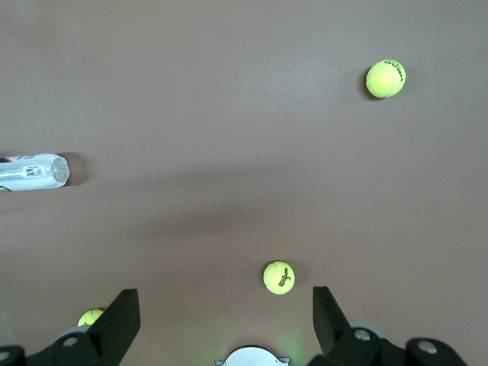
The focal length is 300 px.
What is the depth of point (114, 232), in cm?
68.6
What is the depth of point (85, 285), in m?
0.722
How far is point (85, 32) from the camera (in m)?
0.592
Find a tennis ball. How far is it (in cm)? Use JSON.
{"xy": [386, 75], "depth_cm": 52.4}
